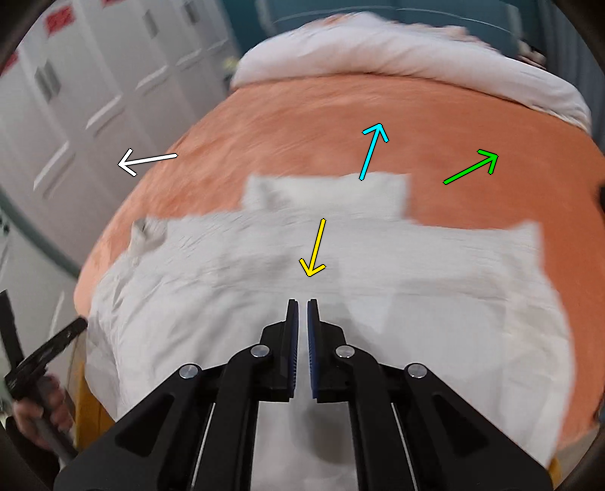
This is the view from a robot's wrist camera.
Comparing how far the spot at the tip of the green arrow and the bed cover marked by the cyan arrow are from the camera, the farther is the bed cover marked by the cyan arrow.
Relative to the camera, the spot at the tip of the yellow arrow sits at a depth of 205 mm.
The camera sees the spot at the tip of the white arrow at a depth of 888 mm.
